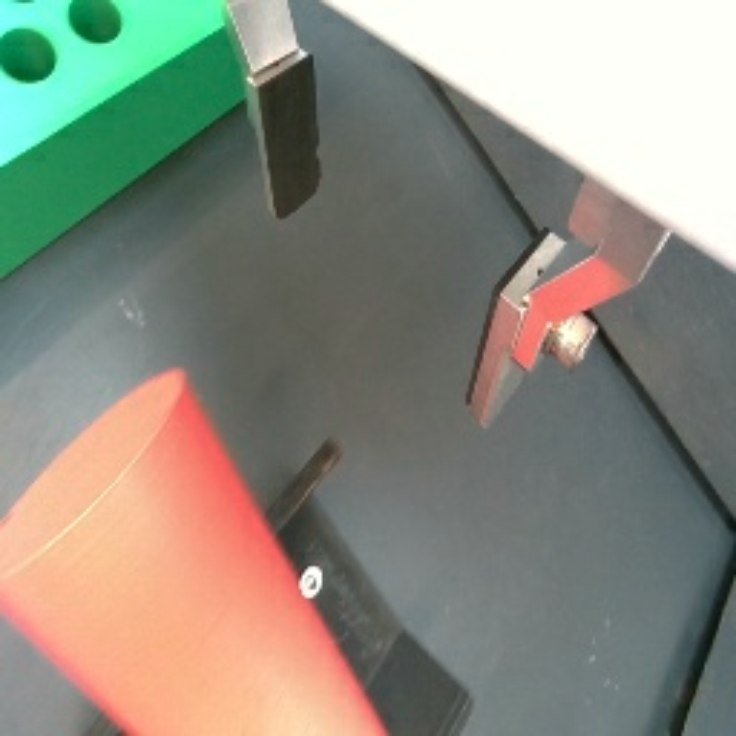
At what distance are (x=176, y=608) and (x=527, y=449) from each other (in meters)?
0.221

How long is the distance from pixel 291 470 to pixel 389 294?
0.322ft

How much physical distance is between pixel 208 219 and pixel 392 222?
0.110 m

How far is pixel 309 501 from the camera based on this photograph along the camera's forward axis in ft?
0.721

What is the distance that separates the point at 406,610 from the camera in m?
0.228

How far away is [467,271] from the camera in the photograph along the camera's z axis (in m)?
0.291

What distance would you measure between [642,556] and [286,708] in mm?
250

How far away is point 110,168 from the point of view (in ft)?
0.719

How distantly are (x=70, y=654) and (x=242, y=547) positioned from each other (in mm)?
41

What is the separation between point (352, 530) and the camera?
23.0 cm

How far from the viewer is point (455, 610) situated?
236 millimetres

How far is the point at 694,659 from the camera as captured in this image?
273 mm

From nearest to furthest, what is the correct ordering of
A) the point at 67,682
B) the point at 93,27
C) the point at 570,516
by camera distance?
the point at 67,682 < the point at 93,27 < the point at 570,516

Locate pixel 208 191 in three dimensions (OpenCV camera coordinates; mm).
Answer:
(-85, -74, 250)

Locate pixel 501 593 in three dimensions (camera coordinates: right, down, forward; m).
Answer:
(0.078, 0.093, 0.245)

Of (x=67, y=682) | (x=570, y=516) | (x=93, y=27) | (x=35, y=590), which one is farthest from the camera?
(x=570, y=516)

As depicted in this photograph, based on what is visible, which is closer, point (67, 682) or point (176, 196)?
point (67, 682)

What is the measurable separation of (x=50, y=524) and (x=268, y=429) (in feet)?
0.445

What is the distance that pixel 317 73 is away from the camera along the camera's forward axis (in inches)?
11.54

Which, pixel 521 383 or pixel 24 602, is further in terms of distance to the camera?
pixel 521 383

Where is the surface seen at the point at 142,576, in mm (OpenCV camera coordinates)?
(-49, 35, 100)

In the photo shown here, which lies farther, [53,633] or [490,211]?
[490,211]

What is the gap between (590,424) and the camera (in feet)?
0.957
